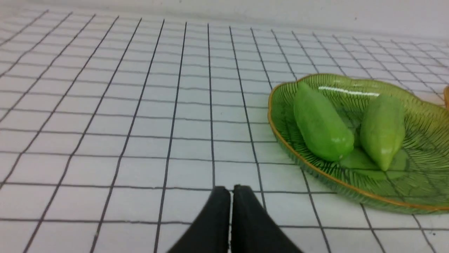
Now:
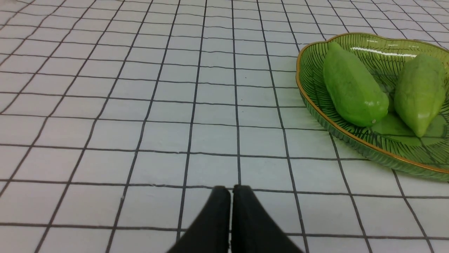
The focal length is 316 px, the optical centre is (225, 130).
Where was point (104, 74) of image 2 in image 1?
[81, 109]
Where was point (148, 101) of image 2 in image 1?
[124, 136]
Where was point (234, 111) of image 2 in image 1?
[210, 146]
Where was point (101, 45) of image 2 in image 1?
[79, 81]
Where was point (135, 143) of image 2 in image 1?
[111, 178]
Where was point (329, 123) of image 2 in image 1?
[298, 159]
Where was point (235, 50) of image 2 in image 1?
[212, 87]
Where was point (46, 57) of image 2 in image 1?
[23, 93]
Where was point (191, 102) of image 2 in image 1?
[168, 138]
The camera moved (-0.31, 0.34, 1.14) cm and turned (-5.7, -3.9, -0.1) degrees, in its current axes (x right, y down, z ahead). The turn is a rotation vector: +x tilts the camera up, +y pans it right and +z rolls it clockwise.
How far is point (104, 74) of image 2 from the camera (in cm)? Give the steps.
Same point in image 1: (81, 109)
Lens distortion: small
Corrected for the turn = (81, 109) rotated by (5.7, 3.9, 0.1) degrees = (105, 78)
Parallax in y = 78 - 74 = 4 px, too small to triangulate
Depth ≈ 38.4 cm
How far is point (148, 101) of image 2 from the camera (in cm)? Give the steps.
Same point in image 1: (124, 136)
Lens distortion: small
Corrected for the turn = (124, 136) rotated by (5.7, 3.9, 0.1) degrees = (147, 105)
Parallax in y = 105 - 101 = 4 px, too small to triangulate
Depth ≈ 35.3 cm
